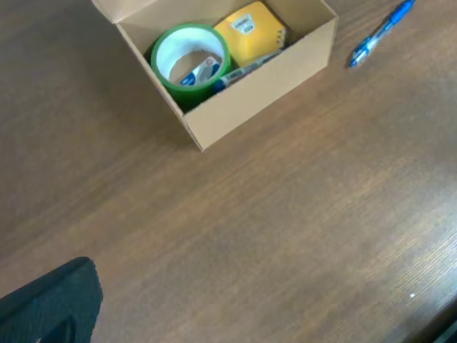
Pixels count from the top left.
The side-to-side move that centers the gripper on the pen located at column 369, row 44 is 10.9 centimetres to the right.
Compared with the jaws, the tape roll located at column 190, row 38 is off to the left.
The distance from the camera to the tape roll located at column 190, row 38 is 45.2 centimetres.
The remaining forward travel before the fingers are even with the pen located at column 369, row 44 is 41.6 centimetres.
